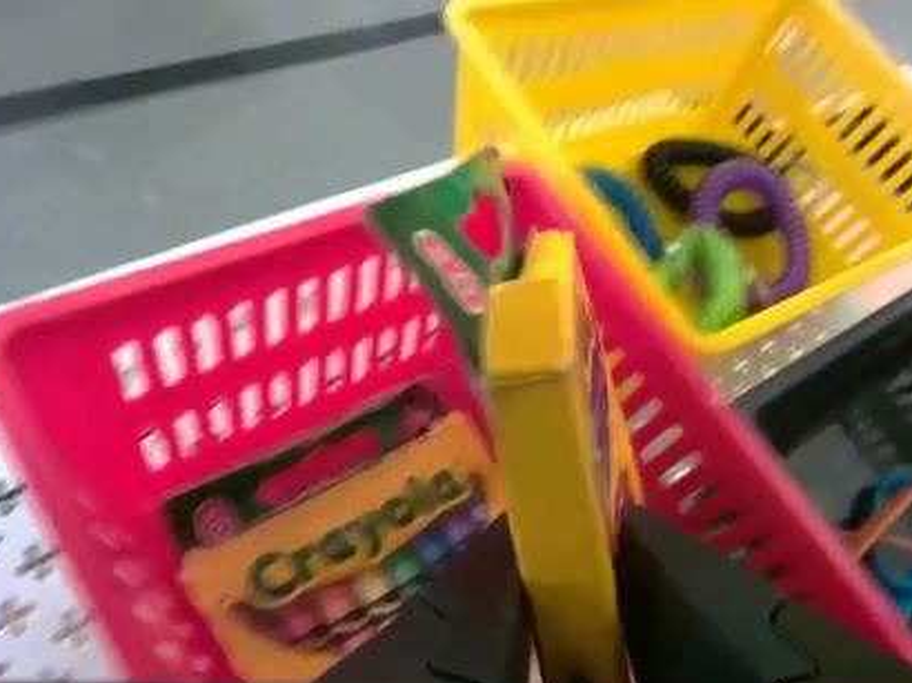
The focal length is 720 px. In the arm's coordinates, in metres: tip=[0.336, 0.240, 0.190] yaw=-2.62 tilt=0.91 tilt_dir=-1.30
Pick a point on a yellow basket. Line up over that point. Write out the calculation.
Yellow basket: pixel (597, 76)
Spot straight below the gripper: (463, 634)
Offset right in the image ~ 0.029 m
Offset up in the image ~ 0.168 m
Image right, in the arm's axes = (cos(yaw), sin(yaw)) = (cos(-2.62), sin(-2.62)) = (-0.867, -0.498)
Image up, in the arm's axes = (-sin(yaw), cos(yaw)) = (0.498, -0.867)
Move = offset right * image right + offset up * image up = 0.029 * (-0.867, -0.498) + 0.168 * (0.498, -0.867) = (0.059, -0.160) m
New position = tip + move = (0.336, 0.240) + (0.059, -0.160) = (0.395, 0.080) m
Length of the move = sqrt(0.059**2 + (-0.160)**2) = 0.171 m
Lined up already (within 0.02 m)? 0.171 >= 0.02, so no
